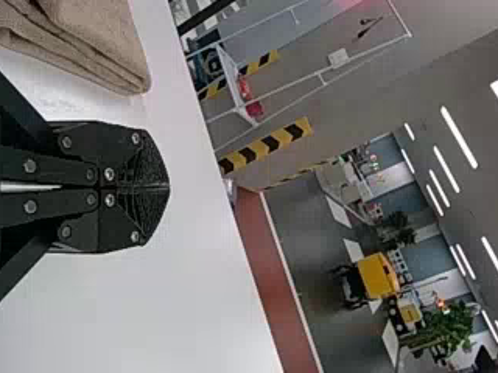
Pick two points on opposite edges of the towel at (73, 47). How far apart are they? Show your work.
Actual size: about 15.3 cm
Endpoints: (7, 47), (140, 47)
Size in the image = 140 - 7 = 133 px
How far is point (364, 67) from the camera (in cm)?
224.4
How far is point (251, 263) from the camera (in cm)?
259.0
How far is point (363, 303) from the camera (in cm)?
480.6
